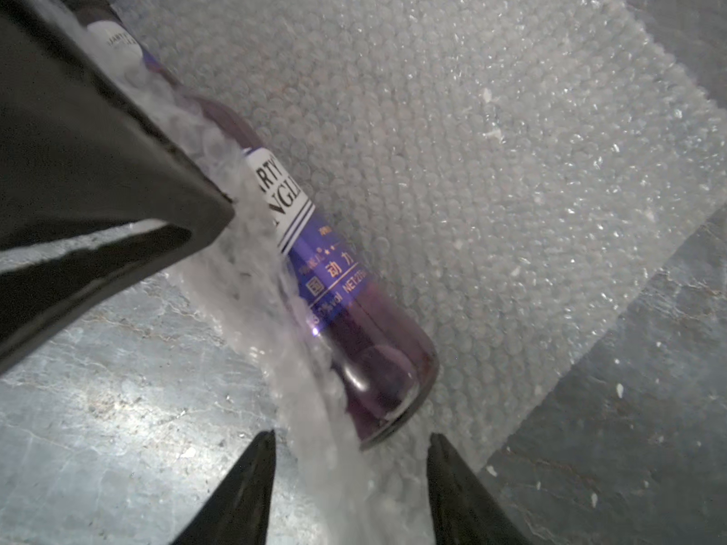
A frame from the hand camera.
Give me the depth of the lifted wrap seen at (500, 188). Answer in centimetres. A rough figure will do. (Use n/a if it's out of view.)
Answer:
18
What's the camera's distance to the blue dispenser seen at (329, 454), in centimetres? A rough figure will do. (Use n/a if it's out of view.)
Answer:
n/a
